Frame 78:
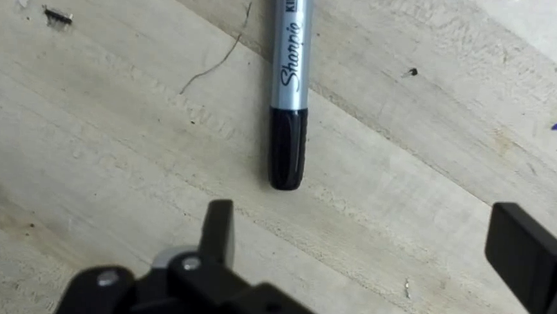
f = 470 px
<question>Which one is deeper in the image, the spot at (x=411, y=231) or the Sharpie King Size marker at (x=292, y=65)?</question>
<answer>The spot at (x=411, y=231).</answer>
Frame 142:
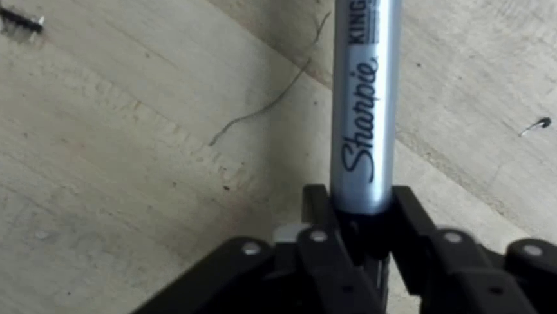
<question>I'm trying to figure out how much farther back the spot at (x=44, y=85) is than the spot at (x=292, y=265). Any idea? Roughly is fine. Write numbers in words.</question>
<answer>Five centimetres.</answer>
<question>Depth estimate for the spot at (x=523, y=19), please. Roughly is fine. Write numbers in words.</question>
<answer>Nineteen centimetres.</answer>
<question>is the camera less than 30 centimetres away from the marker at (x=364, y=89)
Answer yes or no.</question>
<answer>Yes.</answer>
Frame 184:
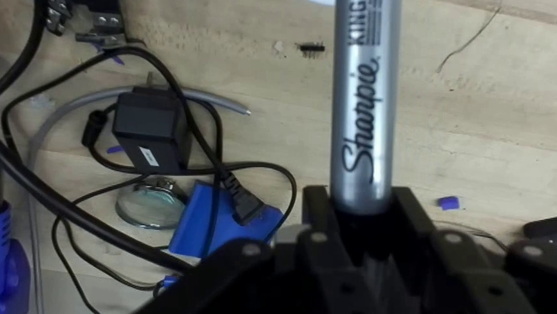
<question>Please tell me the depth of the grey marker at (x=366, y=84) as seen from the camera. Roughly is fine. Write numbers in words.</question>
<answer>Fifteen centimetres.</answer>
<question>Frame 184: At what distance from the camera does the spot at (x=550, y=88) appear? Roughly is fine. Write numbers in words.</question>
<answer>Thirty-one centimetres.</answer>
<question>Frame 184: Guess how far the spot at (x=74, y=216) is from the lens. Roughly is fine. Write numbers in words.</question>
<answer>Twenty-five centimetres.</answer>
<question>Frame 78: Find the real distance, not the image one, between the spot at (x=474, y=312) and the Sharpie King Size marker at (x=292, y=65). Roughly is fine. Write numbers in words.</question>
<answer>Twenty-one centimetres.</answer>
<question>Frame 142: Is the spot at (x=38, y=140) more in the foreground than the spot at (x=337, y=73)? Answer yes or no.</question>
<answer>No.</answer>
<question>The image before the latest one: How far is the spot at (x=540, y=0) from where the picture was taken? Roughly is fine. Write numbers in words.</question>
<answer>Nineteen centimetres.</answer>
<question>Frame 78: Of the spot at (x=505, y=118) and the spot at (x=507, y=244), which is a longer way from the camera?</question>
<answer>The spot at (x=505, y=118).</answer>
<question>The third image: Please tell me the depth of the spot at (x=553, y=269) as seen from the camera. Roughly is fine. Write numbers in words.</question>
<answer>Eleven centimetres.</answer>
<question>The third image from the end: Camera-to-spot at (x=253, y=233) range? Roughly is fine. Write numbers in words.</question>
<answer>Thirty-one centimetres.</answer>
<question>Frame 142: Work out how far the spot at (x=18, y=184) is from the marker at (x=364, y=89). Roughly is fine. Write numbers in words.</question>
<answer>Fourteen centimetres.</answer>
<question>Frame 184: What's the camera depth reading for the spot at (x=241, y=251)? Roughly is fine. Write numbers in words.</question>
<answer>Twelve centimetres.</answer>
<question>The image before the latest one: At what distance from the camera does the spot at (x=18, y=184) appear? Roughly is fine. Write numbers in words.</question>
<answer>Eighteen centimetres.</answer>
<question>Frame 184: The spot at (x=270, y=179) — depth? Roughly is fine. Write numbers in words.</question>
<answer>Thirty-eight centimetres.</answer>
